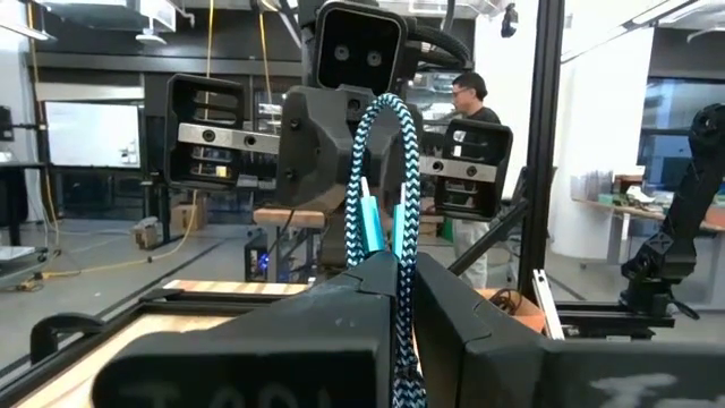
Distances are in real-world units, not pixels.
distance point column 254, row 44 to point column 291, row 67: 1.6 ft
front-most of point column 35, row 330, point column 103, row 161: point column 35, row 330
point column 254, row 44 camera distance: 14.0 ft
